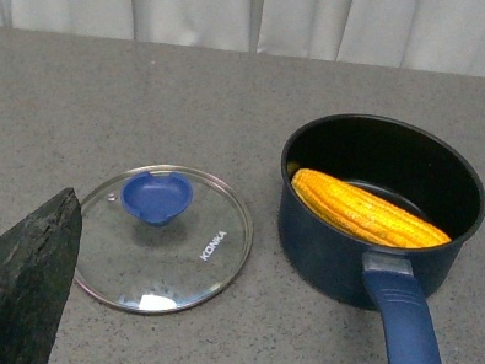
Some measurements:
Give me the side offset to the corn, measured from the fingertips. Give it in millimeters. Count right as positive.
75
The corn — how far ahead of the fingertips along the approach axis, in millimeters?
235
